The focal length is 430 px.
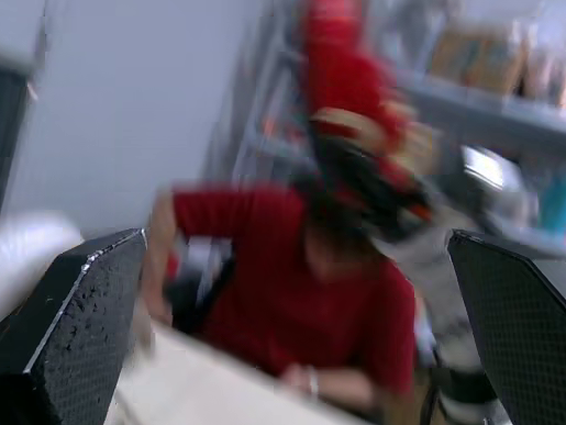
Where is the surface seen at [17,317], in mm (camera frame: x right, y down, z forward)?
(-40, 16, 62)

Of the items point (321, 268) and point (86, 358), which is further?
point (321, 268)

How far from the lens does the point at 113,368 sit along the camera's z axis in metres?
0.081

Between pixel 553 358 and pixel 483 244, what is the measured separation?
2.7 centimetres

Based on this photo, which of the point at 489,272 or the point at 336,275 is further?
the point at 336,275

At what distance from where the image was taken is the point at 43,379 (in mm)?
57

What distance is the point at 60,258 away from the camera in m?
0.075

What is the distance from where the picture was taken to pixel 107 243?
3.23 inches

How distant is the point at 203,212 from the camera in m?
1.039

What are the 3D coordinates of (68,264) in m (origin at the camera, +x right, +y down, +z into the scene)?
(-0.037, 0.009, 0.072)

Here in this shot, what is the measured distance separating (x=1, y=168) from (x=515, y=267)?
1033mm

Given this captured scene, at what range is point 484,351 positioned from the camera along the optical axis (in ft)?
0.298

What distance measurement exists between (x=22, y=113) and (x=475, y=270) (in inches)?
40.36

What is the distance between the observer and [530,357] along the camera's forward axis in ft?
0.250

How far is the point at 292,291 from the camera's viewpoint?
38.24 inches

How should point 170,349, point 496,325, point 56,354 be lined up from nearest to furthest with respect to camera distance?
point 56,354 → point 496,325 → point 170,349

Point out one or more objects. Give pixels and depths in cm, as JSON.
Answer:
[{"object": "red shirt", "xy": [277, 276], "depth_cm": 98.5}]

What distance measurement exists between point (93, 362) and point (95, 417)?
0.033 ft
